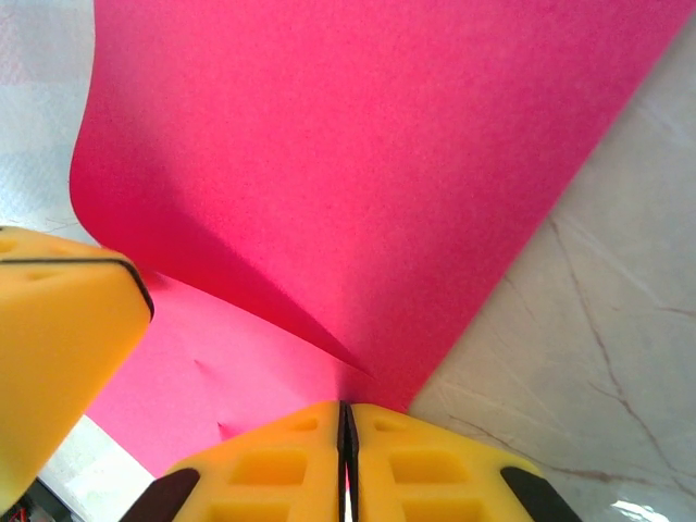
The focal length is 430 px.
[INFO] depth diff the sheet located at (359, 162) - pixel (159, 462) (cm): -9
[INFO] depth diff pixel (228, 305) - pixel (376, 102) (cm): 4
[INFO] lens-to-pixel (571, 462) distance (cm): 7
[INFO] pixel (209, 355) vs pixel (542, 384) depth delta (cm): 5
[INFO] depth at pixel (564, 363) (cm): 6
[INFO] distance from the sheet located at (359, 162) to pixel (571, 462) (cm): 6
